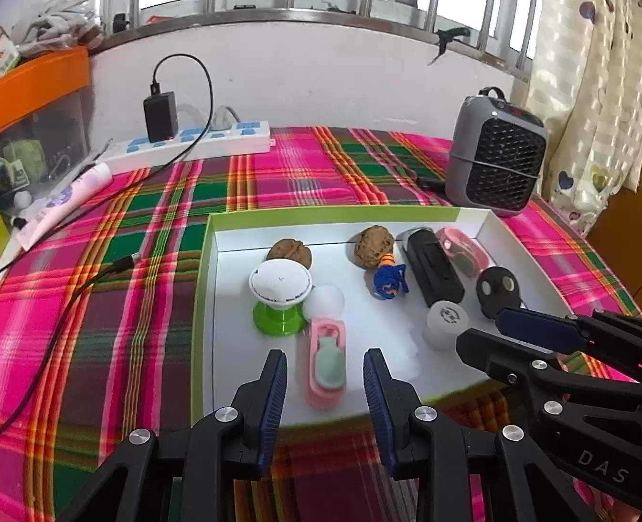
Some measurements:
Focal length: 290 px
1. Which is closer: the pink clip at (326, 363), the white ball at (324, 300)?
It's the pink clip.
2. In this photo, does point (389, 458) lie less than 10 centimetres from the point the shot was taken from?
yes
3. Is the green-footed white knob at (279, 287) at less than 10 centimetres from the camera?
no
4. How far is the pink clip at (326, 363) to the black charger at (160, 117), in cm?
36.5 centimetres or so.
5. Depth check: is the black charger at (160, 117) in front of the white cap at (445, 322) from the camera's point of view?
no
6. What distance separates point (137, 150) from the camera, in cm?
About 31.6 centimetres.
